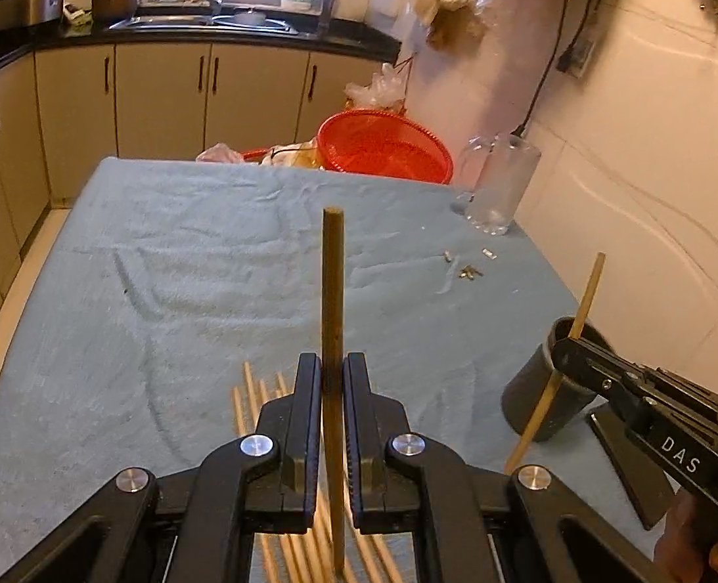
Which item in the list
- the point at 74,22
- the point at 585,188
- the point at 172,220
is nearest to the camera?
the point at 172,220

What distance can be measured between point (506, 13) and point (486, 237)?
1.559ft

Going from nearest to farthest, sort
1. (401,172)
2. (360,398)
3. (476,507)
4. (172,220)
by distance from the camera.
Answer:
(476,507) → (360,398) → (172,220) → (401,172)

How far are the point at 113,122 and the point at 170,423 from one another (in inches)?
57.60

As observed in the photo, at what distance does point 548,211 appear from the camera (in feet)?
2.432

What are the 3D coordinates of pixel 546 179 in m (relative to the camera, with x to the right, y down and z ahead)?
(0.387, -0.221, 0.742)

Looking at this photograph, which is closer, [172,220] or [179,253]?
[179,253]

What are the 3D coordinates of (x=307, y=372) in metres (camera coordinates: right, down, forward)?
(-0.013, 0.022, 0.106)

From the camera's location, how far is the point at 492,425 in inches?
14.19

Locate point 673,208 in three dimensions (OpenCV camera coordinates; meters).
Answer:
(0.484, -0.114, 0.469)

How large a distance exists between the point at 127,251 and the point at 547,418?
0.466 metres

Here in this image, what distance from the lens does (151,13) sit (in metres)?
1.352

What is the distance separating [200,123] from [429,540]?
1.606 m

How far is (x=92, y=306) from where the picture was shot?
33.3cm

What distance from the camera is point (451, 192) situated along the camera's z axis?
2.308 ft

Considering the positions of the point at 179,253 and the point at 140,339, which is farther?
the point at 179,253

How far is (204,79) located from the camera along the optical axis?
1251 mm

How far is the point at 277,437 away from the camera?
0.264 ft

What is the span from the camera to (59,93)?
1.081 m

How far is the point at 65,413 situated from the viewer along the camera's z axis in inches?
9.83

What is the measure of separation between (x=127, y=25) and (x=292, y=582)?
5.696 ft

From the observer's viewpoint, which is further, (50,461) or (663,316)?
(663,316)

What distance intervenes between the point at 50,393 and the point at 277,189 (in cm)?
41.5
